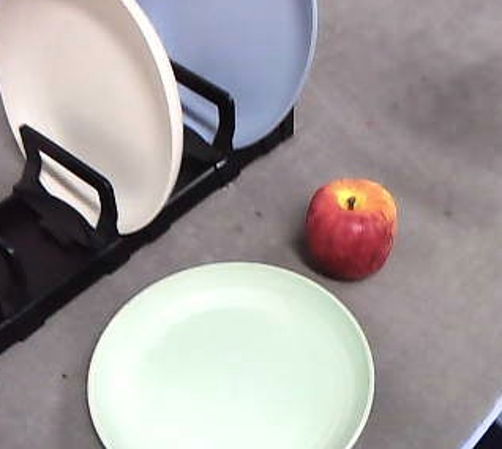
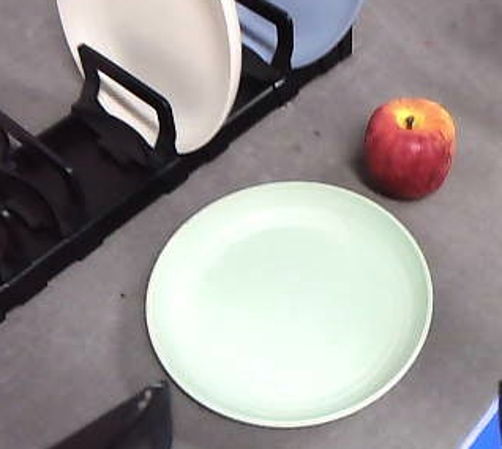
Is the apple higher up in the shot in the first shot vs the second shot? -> no
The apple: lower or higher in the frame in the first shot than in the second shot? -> lower
